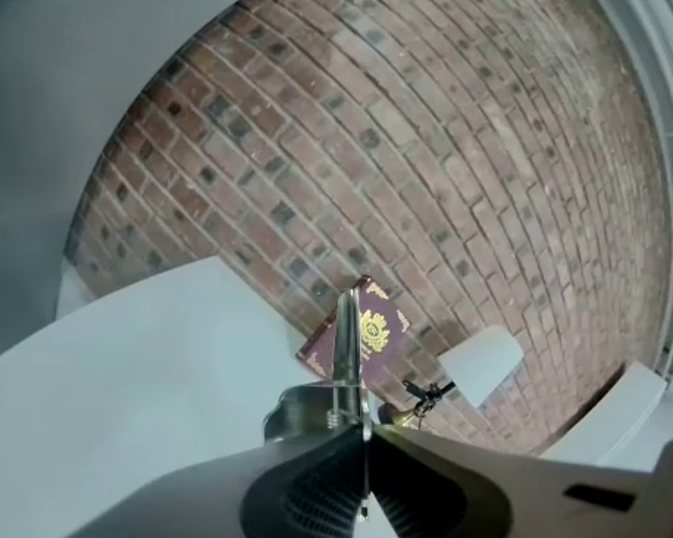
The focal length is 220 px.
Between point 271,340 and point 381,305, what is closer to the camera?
point 271,340

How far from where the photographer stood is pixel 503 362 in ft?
1.256

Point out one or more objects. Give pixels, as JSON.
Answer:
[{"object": "bar", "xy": [347, 354]}]

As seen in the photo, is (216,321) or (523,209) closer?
(216,321)

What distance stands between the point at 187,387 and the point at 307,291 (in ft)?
1.048

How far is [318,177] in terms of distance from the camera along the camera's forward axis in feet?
1.482

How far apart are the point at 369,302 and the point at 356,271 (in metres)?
0.082

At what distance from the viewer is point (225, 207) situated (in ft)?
1.510

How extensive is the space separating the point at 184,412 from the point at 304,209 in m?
0.401

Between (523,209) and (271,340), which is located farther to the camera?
(523,209)

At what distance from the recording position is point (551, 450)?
60.9 centimetres

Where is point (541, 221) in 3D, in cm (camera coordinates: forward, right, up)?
(46.2, 54.2, 15.7)

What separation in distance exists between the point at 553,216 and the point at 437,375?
576 mm

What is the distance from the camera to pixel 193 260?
0.477m

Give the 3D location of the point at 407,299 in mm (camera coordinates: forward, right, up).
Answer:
(508, 170, -69)

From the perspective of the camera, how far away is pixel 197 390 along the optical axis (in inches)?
8.58

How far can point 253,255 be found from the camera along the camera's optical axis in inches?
18.93

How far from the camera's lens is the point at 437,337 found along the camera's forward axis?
1.741 ft
